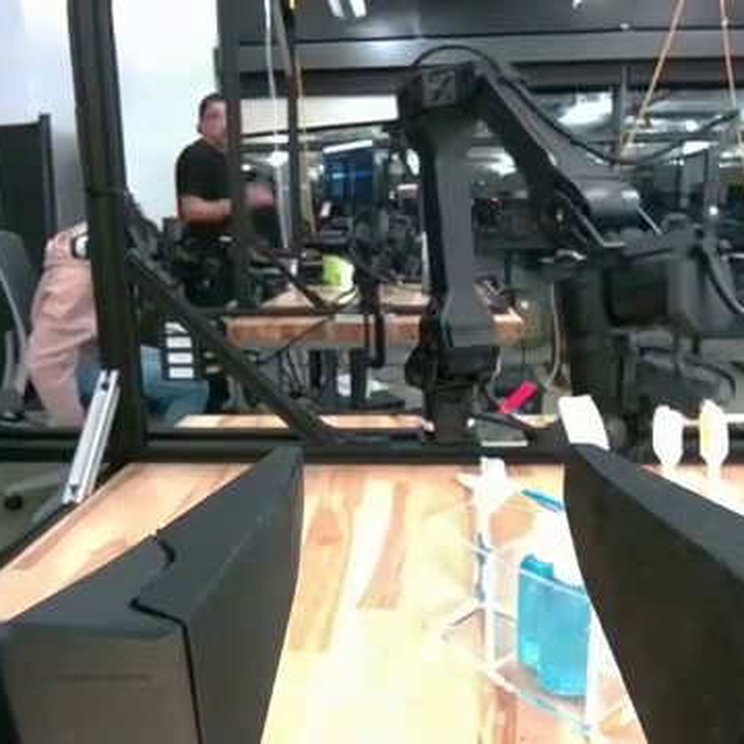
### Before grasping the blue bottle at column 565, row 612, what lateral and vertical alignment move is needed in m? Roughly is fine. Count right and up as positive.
[+0.09, -0.20]

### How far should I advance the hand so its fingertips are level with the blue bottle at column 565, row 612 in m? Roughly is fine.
0.20

